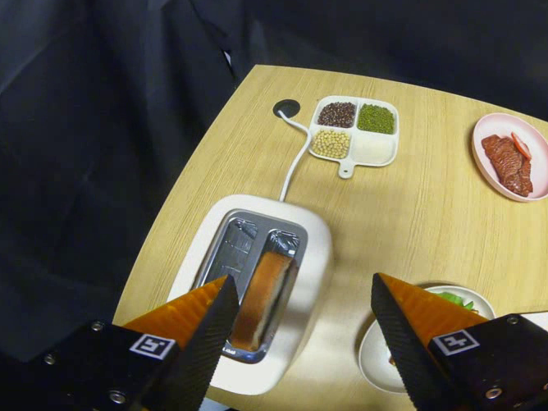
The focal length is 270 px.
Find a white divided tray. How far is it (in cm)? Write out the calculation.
Position in the image: (355, 132)
Opposite edges: (308, 134), (398, 142)
Apparent size = sqrt((398 - 308)^2 + (142 - 134)^2) = 90 px
True size: about 16.3 cm
Depth = focal length * true size / apparent size = 270 * 16.3 / 90 = 48.9 cm
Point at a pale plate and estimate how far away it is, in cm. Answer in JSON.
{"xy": [375, 358], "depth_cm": 26.3}
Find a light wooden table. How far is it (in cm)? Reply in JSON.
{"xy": [429, 226], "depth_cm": 37.7}
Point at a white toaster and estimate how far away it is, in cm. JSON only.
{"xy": [309, 276], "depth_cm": 20.7}
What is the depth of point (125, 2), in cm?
44.6
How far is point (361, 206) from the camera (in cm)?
41.0
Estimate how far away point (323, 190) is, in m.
0.432
